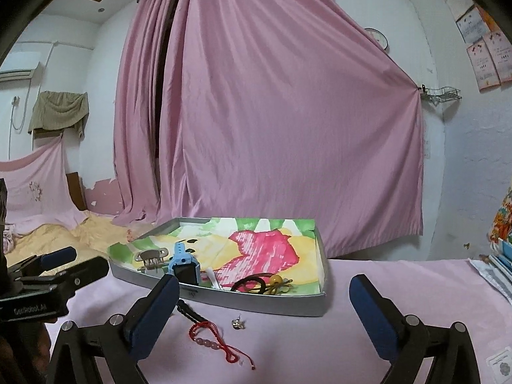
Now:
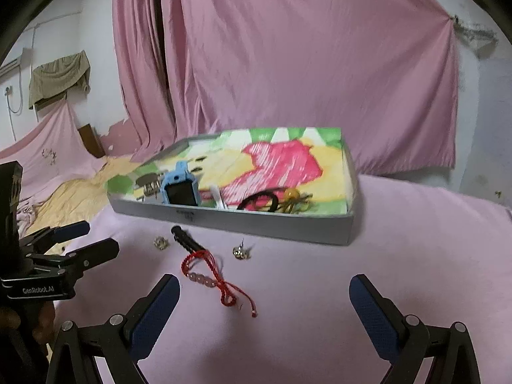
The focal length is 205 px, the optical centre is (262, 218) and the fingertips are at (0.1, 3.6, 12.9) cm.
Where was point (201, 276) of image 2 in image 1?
[206, 341]
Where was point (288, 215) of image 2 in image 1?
[274, 296]
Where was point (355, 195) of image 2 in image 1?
[326, 278]
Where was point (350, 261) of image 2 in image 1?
[324, 327]
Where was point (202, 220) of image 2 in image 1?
[204, 298]
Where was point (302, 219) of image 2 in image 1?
[285, 298]
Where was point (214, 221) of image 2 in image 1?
[214, 299]
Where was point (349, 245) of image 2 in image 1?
[323, 316]
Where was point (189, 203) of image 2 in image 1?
[192, 282]
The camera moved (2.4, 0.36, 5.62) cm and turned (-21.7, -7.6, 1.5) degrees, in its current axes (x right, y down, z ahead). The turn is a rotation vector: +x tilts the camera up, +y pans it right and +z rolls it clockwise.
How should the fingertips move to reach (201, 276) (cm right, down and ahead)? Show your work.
In image 1: (206, 341)
Lens distortion: too large to triangulate
Estimated depth: about 16.5 cm
Right of the camera: about -5.3 cm
Down from the camera: about 5.0 cm
Offset = (right, down, depth) - fingertips = (-5.3, 5.0, 16.5) - (0.1, 3.6, 12.9) = (-5.4, 1.4, 3.6) cm
Is that point where the fingertips would close? no
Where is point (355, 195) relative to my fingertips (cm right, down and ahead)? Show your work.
In image 1: (326, 278)
Lens distortion: small
Corrected for the turn = (326, 278) rotated by (21.7, 7.6, -1.5) degrees = (355, 197)
Shift in y = 197 - 195 = 2 px, too small to triangulate
Estimated depth: about 18.1 cm
Right of the camera: about 9.0 cm
Down from the camera: about -2.2 cm
Offset = (right, down, depth) - fingertips = (9.0, -2.2, 18.1) - (0.1, 3.6, 12.9) = (8.9, -5.8, 5.2) cm
Is that point where the fingertips would close? no
